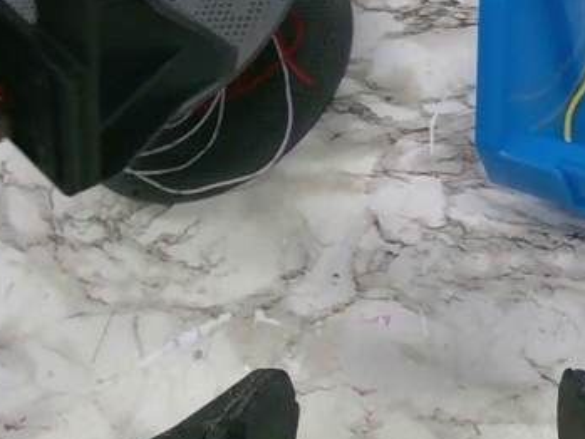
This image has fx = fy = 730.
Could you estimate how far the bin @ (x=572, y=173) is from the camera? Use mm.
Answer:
288 millimetres
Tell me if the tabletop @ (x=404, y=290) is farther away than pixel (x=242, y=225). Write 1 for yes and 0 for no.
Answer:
0
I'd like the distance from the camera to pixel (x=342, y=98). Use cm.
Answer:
43.0 centimetres
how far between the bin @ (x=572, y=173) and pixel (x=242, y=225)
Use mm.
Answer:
195 millimetres
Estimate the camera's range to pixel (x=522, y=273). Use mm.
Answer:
332 millimetres
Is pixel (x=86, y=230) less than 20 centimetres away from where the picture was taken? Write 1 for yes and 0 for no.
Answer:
0
